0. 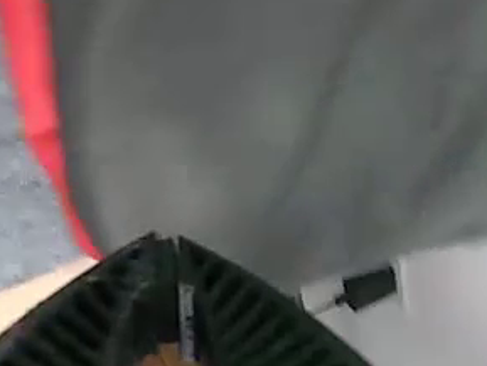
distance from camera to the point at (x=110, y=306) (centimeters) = 11.5
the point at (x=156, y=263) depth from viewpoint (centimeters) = 12.5
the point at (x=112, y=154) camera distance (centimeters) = 18.8
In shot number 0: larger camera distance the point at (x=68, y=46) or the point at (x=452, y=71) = point at (x=452, y=71)
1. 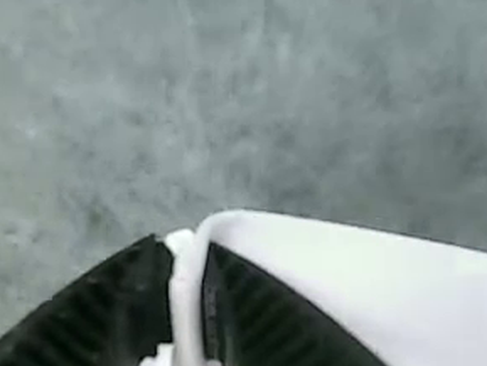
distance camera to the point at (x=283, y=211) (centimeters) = 15.4
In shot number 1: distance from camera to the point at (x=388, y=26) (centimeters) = 14.3
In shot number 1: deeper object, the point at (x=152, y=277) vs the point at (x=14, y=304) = point at (x=14, y=304)
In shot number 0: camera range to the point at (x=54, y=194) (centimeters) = 19.0
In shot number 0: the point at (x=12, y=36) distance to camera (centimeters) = 16.8
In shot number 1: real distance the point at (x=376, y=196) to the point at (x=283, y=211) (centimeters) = 1.9
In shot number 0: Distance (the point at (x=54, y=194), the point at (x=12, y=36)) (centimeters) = 4.2
